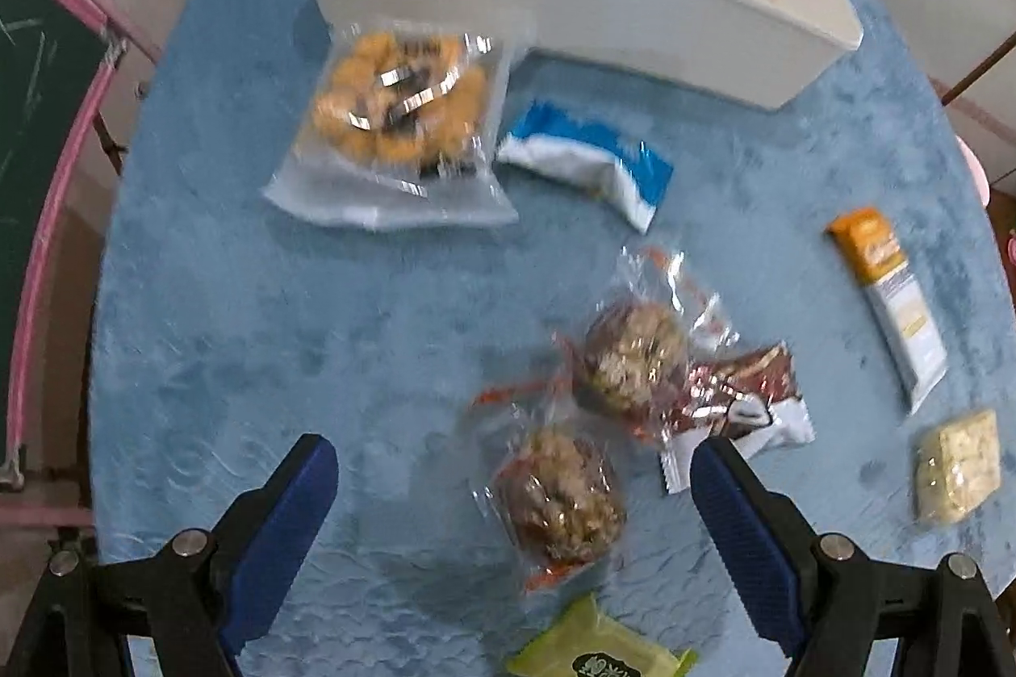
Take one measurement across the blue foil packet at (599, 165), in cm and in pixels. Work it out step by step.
Physical span: about 7.9 cm
Edge pixels: (514, 123), (663, 197)
Apparent span = sqrt((663 - 514)^2 + (197 - 123)^2) = 166 px
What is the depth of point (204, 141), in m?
0.221
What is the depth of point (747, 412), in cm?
20.3
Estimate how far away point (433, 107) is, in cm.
20.1
